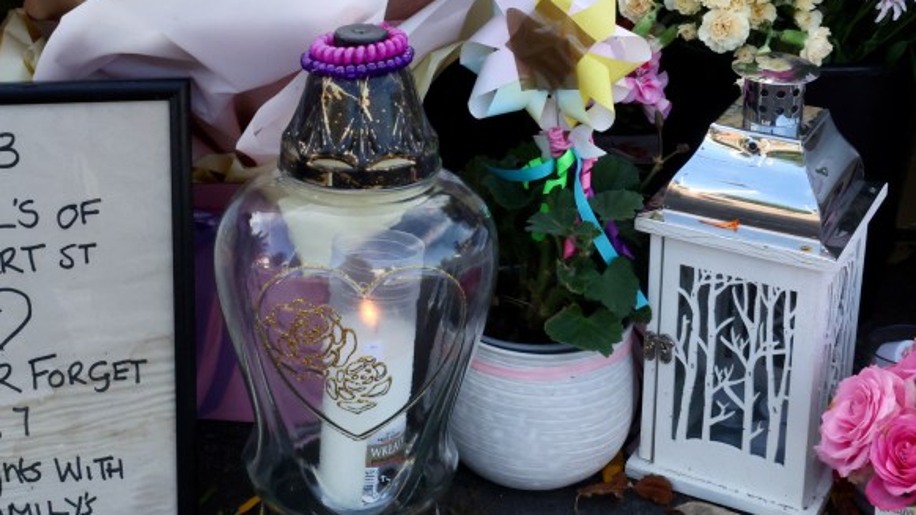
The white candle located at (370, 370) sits 1.20 m from the camera.
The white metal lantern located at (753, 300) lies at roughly 1.33 m from the camera.
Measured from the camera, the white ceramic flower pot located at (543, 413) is 1.34 m away.
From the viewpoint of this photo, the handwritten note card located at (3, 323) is 1.24 m away.
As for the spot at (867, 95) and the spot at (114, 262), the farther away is the spot at (867, 95).
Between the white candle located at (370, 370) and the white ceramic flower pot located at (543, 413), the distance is 0.18 m.
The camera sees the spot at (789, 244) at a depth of 1.29 m.
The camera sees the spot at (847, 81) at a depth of 1.47 m.
